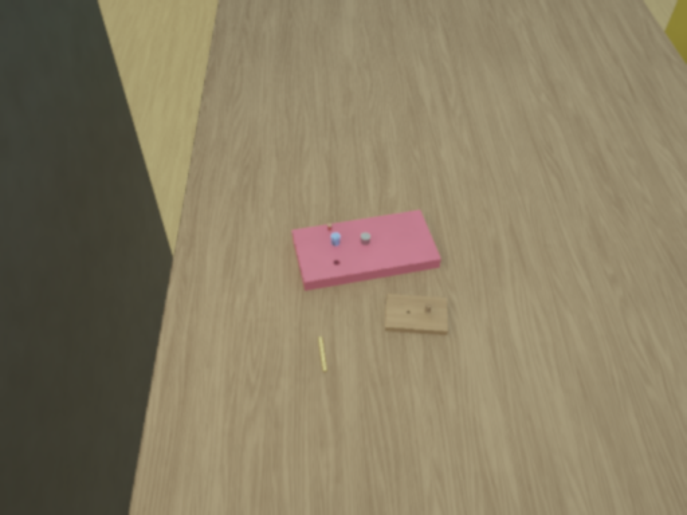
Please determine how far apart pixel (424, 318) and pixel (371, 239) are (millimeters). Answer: 118mm
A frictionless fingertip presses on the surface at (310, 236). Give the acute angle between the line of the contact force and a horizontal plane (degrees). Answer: 90°
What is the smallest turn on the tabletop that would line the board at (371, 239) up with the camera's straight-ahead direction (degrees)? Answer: 77°
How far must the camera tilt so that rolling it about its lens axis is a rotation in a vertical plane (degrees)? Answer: 50°
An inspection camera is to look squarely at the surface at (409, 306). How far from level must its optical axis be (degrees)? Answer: 89°
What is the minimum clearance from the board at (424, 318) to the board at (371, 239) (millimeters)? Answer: 28mm
